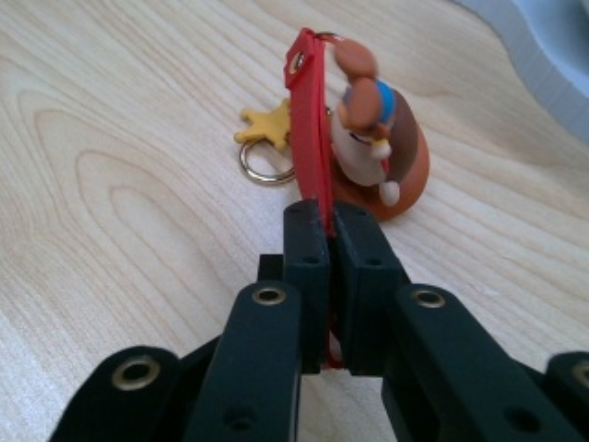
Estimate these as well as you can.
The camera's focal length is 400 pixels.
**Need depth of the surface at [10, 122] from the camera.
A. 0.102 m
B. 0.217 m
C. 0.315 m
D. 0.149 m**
D. 0.149 m

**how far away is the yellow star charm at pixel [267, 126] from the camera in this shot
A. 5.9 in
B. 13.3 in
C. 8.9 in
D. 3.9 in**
A. 5.9 in

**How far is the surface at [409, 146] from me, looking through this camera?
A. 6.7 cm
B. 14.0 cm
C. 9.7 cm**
C. 9.7 cm

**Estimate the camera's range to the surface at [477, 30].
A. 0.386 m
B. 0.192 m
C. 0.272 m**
B. 0.192 m

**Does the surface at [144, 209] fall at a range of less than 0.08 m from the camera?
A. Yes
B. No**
B. No

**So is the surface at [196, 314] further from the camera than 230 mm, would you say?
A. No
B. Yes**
A. No

